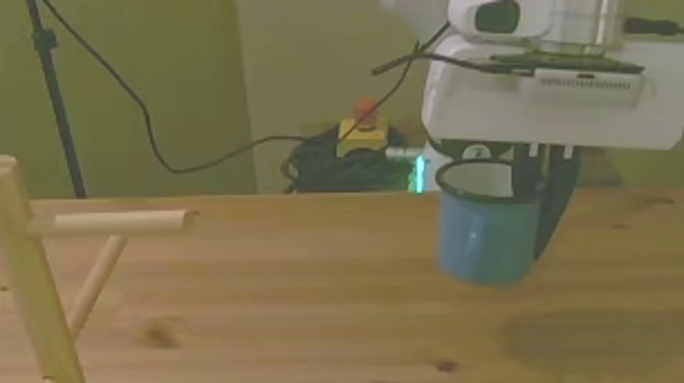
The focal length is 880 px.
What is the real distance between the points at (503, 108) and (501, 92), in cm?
1.2
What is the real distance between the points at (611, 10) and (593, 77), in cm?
5.7
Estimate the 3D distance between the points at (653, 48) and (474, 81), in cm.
13.4
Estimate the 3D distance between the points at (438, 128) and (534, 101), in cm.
7.4
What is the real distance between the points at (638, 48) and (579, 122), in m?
0.067
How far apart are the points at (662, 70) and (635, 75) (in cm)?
1.9
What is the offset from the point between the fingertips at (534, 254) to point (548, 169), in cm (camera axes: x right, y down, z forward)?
0.2, -6.6, -3.8
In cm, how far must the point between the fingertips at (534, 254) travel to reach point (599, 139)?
10.8
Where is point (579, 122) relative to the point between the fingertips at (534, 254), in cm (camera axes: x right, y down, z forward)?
2.1, -9.9, -5.8
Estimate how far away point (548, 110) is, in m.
0.661
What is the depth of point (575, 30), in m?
0.615
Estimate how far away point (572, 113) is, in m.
0.662
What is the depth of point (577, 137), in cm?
66.9
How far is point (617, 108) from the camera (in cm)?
66.2
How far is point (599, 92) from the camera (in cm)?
65.8
